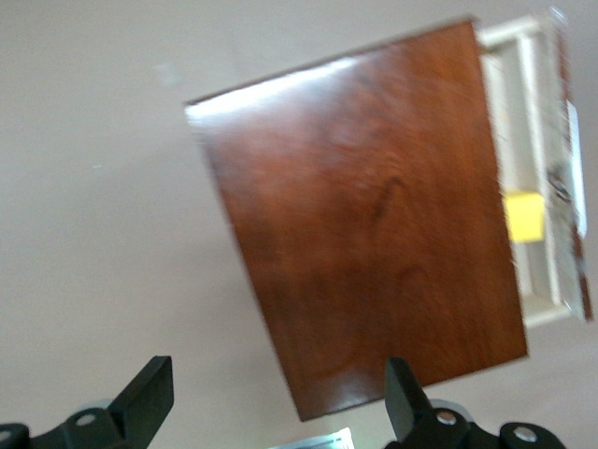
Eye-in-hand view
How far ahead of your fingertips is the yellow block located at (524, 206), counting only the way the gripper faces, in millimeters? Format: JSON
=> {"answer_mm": 262}
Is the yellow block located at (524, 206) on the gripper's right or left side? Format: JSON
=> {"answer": "right"}
